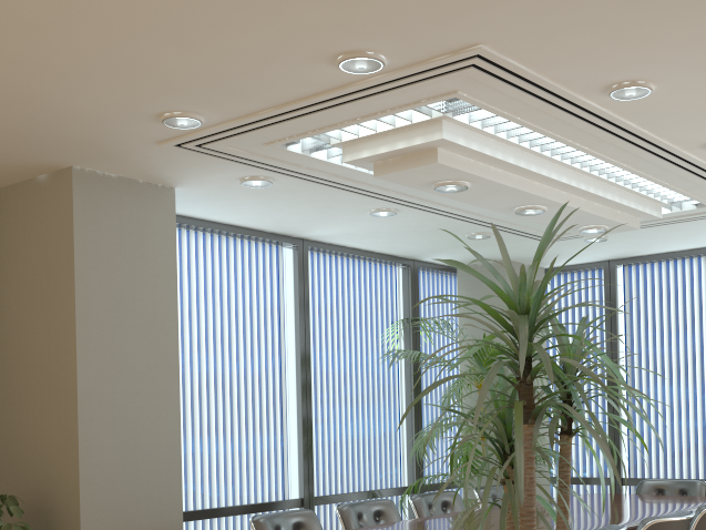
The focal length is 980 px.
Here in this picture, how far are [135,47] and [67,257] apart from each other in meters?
2.18

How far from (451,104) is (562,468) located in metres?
2.80

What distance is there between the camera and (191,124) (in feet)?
17.5

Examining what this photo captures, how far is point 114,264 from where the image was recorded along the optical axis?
6.35 metres

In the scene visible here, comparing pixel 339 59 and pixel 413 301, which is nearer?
pixel 339 59

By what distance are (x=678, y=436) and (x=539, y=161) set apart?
4.64m

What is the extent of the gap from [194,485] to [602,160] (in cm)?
393

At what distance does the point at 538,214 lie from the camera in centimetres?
683

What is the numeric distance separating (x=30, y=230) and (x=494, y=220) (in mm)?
3572

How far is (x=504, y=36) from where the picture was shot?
429cm

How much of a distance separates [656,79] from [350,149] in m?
1.79

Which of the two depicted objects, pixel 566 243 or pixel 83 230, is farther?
pixel 566 243

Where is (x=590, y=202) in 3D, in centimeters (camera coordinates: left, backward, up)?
(-167, -695, 44)

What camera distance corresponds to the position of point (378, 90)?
4.90 meters

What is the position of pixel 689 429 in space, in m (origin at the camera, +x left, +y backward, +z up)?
(-3.37, -9.52, -1.63)

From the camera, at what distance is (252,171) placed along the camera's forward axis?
253 inches

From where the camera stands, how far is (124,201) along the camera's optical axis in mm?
6481

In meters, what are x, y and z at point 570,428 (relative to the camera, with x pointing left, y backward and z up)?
(-0.67, -2.94, -0.50)

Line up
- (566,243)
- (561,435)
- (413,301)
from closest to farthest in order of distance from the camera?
(561,435) → (566,243) → (413,301)

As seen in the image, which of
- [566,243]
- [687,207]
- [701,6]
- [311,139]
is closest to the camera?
[701,6]

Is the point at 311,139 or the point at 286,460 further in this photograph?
the point at 286,460

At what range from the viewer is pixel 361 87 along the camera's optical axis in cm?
485

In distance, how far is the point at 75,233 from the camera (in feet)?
20.2
